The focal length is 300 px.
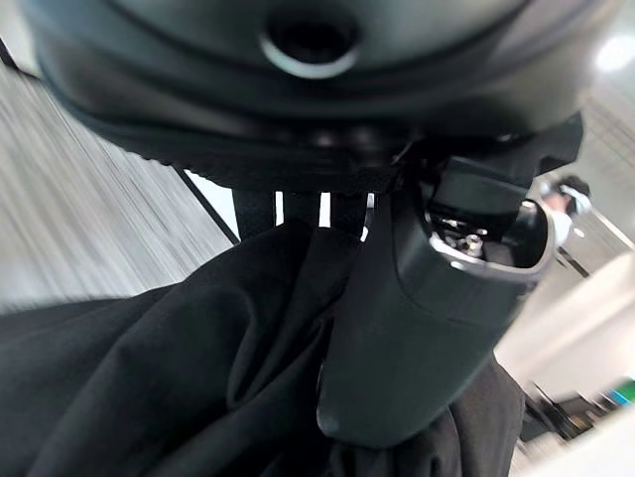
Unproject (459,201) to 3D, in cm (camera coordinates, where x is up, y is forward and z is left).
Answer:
(1.1, 6.5, -2.8)

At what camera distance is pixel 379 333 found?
0.072 m

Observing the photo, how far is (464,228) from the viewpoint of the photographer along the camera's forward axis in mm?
66

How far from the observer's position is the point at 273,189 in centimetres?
8.6

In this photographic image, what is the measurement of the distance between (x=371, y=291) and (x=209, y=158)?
46mm

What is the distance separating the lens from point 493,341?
6.8 cm

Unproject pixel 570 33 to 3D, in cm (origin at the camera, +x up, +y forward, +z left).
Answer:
(3.3, 4.5, -3.6)

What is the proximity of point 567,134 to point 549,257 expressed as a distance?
2.7 cm

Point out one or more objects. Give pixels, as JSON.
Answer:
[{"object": "black cloth", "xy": [149, 378]}]

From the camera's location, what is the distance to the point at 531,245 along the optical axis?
64 mm

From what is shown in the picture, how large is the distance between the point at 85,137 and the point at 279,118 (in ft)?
5.036

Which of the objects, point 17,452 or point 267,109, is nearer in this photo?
point 267,109

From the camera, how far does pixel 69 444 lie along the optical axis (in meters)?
0.079

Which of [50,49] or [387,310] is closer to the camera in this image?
[50,49]

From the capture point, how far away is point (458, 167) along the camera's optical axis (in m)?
0.061

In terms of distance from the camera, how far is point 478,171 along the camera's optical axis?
0.202 feet
